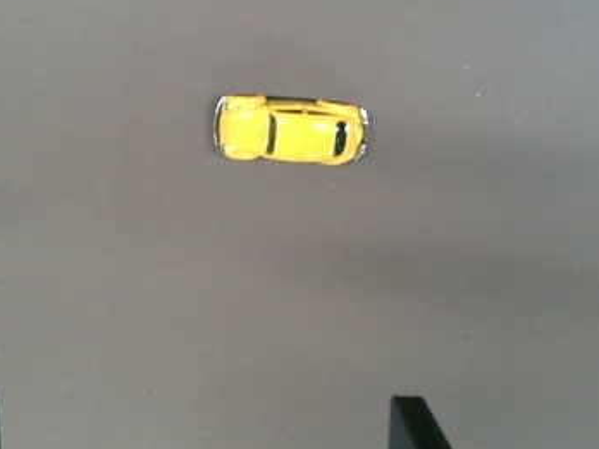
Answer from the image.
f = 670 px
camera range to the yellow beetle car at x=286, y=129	46.8 centimeters
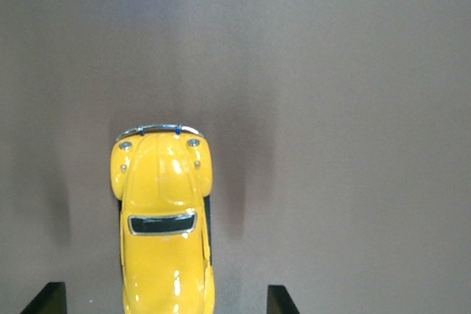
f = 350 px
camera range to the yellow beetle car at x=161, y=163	14.9 centimeters
